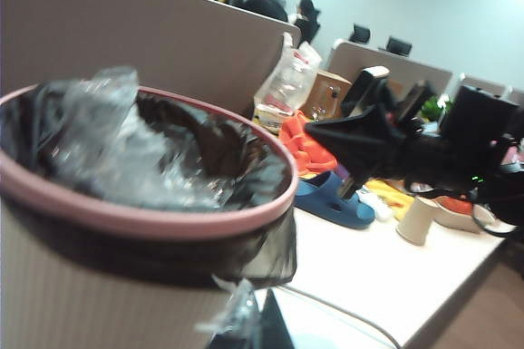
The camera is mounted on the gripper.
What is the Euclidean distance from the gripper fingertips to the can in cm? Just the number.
22.9
